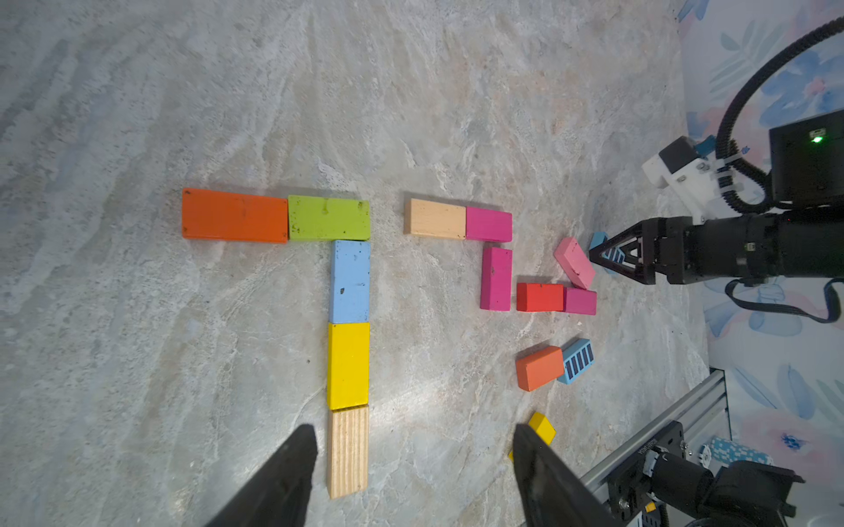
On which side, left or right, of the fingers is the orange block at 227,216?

Going by the photo, left.

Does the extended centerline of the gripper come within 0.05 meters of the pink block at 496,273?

No

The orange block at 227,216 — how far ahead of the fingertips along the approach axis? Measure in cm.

12.5 centimeters forward.

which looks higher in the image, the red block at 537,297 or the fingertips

The red block at 537,297 is higher in the image.

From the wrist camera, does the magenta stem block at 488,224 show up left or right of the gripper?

That's right.

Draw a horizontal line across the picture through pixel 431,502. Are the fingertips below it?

No.

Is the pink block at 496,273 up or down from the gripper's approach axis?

To aim directly at the pink block at 496,273, the end effector must shift, in its own frame, down.

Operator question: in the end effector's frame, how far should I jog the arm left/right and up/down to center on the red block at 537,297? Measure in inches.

To center the red block at 537,297 on the tool axis, the gripper moves 5.3 inches to the right and 3.3 inches down.

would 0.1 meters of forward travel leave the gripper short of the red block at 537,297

Yes

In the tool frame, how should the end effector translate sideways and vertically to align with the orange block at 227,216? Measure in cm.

You'd move 12.4 centimeters to the left and 2.9 centimeters up.

